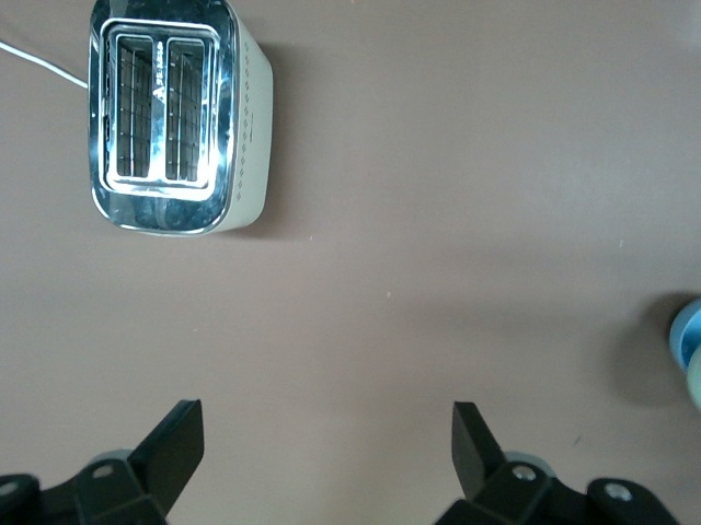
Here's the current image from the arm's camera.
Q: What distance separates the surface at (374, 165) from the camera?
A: It's about 0.601 metres away.
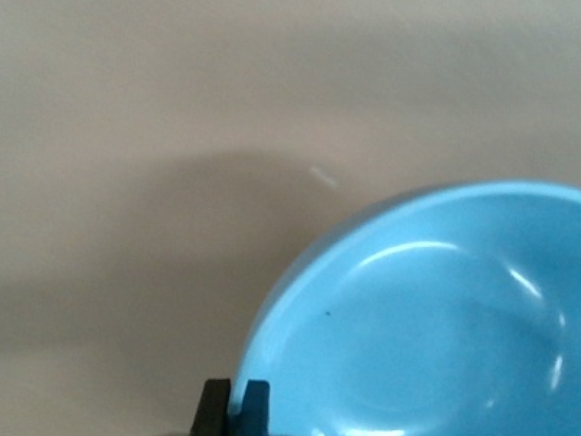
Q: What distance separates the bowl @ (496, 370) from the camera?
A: It's about 0.186 metres away.
